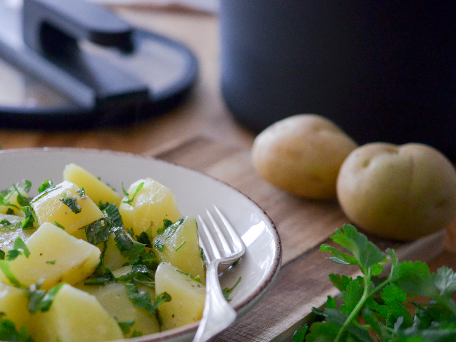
Which sits in front relative to the camera, the whole raw potato at (302, 155) or the boiled potato chunk at (52, 259)? The boiled potato chunk
please estimate depth for the spot at pixel (248, 104) 28.2 inches
What's the distance from my viewpoint to the spot at pixel (136, 328)? 16.2 inches
